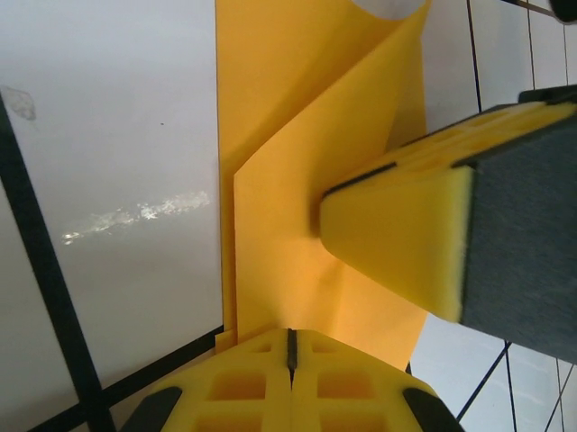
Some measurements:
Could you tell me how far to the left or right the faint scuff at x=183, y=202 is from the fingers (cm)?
2.4 cm left
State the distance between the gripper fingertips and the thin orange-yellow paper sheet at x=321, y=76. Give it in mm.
78 mm
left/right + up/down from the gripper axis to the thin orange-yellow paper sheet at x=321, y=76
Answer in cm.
0.9 cm right, then 6.3 cm up
